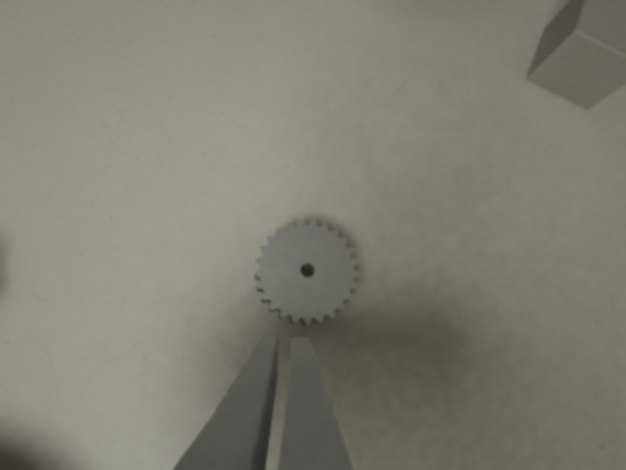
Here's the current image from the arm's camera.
<question>point (462, 10) further from lens than the gear at pixel (316, 260)
Write 1 for yes and 0 for no.</question>
<answer>1</answer>
<question>point (17, 272) further from lens than the cube at pixel (582, 52)
Write 1 for yes and 0 for no.</question>
<answer>0</answer>
<question>distance camera point (415, 340)
Give it in cm.</question>
<answer>21.3 cm.</answer>
